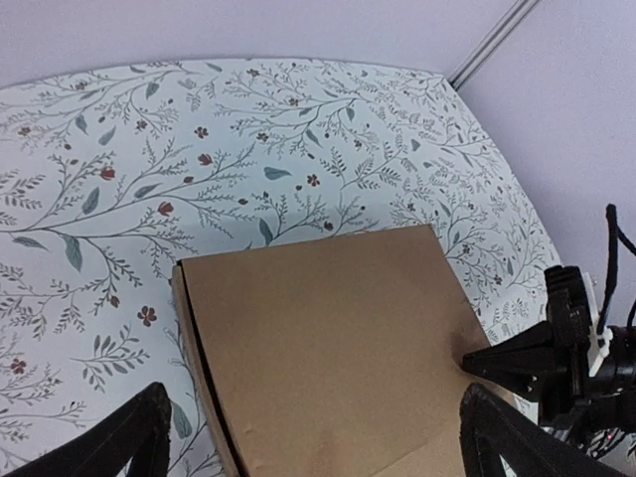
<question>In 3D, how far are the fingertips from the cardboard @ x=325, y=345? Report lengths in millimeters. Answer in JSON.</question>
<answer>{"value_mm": 140}</answer>
